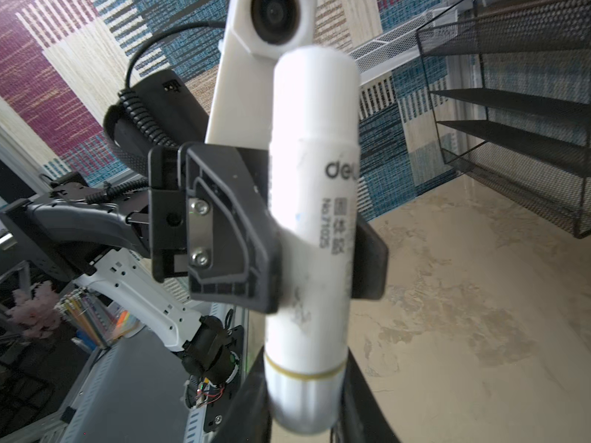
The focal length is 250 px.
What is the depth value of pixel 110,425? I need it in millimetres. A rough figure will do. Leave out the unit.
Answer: 587
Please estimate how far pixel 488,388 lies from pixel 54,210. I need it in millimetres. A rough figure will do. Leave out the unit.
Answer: 580
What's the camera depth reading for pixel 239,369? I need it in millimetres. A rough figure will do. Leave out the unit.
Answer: 539
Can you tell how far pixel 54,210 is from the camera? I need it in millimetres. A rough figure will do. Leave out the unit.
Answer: 284
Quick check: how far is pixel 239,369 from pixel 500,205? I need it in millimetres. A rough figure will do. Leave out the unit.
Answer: 671
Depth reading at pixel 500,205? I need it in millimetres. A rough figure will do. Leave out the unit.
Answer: 549
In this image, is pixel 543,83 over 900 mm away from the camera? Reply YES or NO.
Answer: NO
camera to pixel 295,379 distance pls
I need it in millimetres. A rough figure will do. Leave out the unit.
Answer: 65
